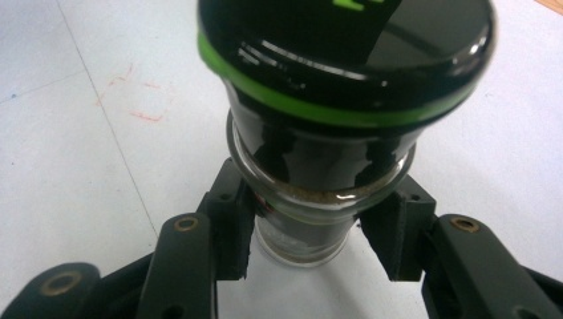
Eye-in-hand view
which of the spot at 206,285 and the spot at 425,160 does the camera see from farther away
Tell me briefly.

Looks like the spot at 425,160.

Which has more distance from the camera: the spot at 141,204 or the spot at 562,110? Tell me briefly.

the spot at 562,110

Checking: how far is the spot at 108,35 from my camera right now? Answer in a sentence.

The spot at 108,35 sits about 7.7in away.

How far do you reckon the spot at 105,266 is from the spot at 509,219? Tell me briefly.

Just about 7.2in.

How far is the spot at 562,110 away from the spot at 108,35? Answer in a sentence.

My estimate is 11.3in.

